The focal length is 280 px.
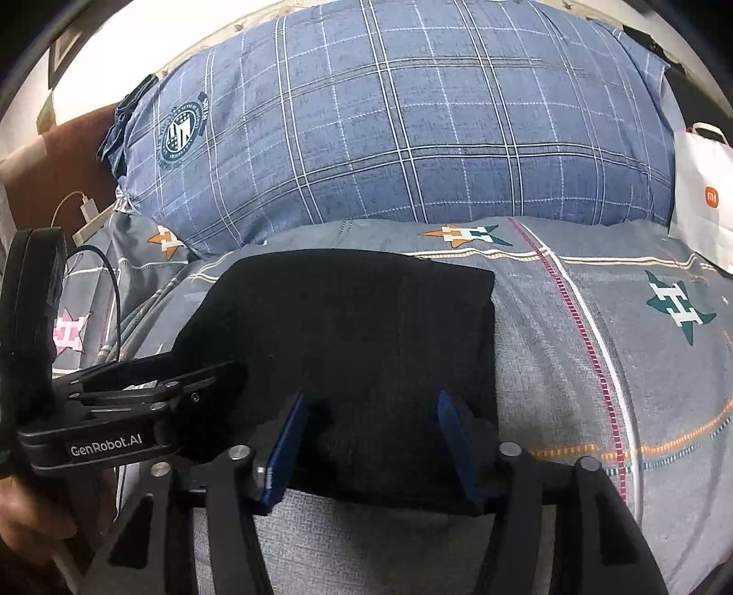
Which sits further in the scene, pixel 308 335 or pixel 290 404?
pixel 308 335

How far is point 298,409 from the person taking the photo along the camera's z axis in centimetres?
10.0

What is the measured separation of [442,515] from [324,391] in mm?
84

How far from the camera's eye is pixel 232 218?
426 millimetres

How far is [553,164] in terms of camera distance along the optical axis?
0.303 m

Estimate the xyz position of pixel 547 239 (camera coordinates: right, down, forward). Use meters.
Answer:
(0.207, -0.098, 0.268)

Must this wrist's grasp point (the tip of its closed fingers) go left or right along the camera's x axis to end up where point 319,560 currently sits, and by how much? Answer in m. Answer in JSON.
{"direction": "left", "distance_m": 0.025}

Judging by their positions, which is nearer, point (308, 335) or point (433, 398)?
point (433, 398)

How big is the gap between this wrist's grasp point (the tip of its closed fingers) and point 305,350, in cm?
4.4

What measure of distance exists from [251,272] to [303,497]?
5.91 inches

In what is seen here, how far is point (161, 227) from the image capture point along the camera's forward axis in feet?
1.399

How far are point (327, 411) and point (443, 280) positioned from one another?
0.091 m

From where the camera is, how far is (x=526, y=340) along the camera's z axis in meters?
0.173

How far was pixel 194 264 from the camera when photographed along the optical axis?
454mm

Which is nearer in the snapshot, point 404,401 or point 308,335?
point 404,401

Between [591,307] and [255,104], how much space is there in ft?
1.736

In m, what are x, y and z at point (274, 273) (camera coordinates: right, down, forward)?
(-0.062, -0.033, 0.179)

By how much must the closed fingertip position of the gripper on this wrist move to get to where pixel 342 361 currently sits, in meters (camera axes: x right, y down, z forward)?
(-0.013, -0.018, 0.007)

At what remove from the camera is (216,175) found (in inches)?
15.34

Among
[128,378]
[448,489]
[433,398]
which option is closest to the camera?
[448,489]

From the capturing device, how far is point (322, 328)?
0.489 ft

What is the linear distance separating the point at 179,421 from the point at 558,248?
349 millimetres

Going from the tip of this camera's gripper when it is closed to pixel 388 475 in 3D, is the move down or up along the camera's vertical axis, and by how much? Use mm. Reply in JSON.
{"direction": "down", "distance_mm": 25}

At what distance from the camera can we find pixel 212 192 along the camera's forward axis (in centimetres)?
40.3

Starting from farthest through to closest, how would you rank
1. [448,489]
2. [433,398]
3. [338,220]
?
1. [338,220]
2. [433,398]
3. [448,489]

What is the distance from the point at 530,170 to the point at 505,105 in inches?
4.19

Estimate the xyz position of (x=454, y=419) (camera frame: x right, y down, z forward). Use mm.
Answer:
(30, 34, 92)
